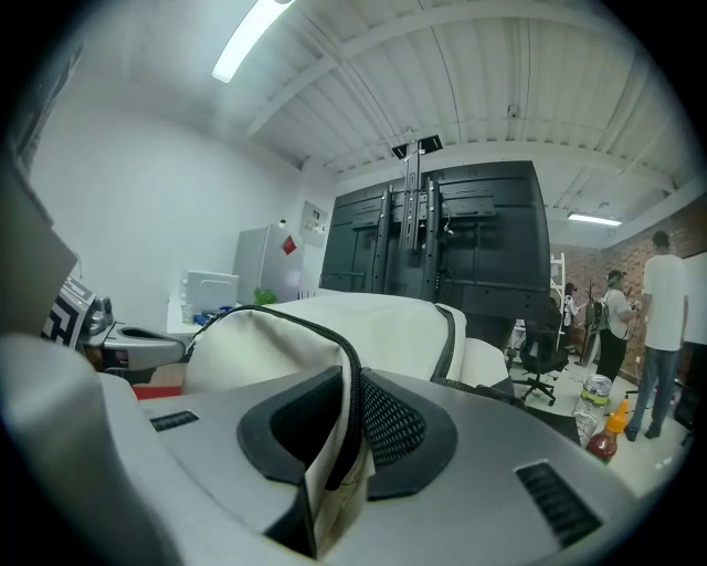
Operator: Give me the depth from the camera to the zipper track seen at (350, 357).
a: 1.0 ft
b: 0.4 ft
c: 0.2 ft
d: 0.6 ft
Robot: b: 0.4 ft
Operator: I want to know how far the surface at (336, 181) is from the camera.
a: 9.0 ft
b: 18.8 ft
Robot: a: 9.0 ft
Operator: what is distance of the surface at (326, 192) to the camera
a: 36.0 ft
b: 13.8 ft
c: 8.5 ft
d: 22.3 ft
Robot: c: 8.5 ft
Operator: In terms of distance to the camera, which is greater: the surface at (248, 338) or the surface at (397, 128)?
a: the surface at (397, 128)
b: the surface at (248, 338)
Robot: a: the surface at (397, 128)
